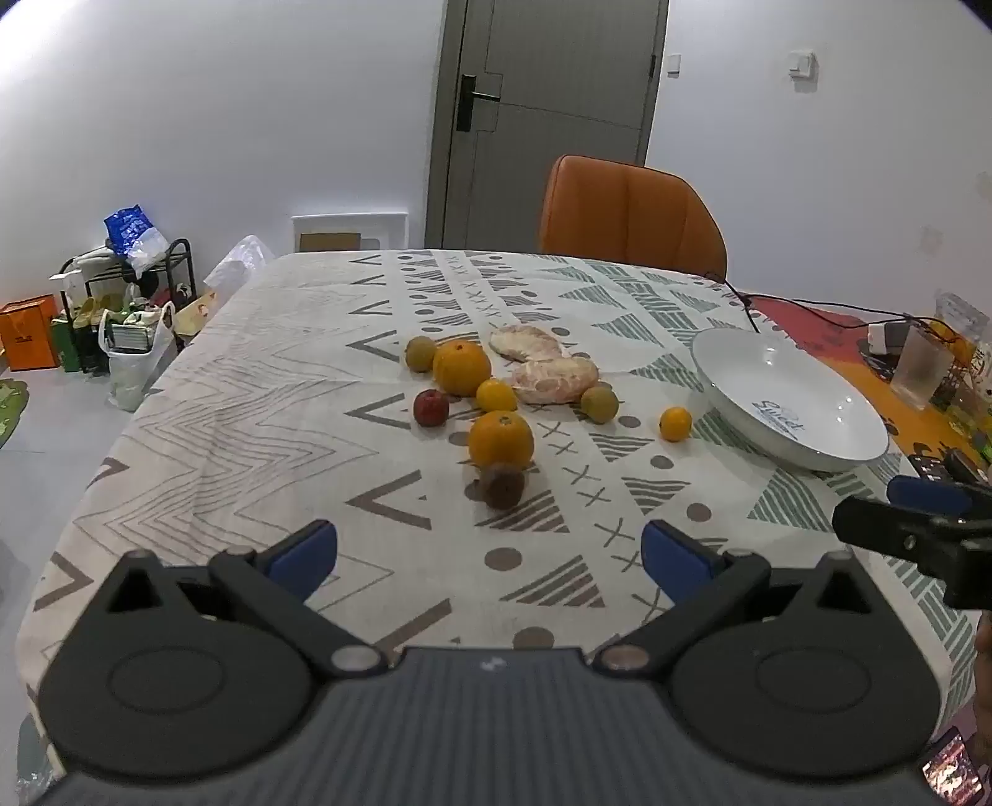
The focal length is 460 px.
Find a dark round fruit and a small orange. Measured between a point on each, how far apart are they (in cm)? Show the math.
Dark round fruit: pixel (501, 482), depth ~ 23.7 cm
Small orange: pixel (501, 434), depth ~ 25.2 cm
Difference across the image ~ 2.4 cm
Depth difference = 25.2 - 23.7 = 1.5 cm
Straight-line distance = sqrt(difference across the image**2 + depth difference**2) = sqrt(2.4**2 + 1.5**2) = 2.8 cm
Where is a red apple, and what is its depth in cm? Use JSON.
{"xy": [428, 404], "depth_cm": 29.1}
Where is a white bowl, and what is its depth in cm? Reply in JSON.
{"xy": [787, 401], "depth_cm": 37.5}
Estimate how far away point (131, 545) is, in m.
0.18
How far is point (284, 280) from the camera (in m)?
0.49
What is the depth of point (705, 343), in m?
0.38
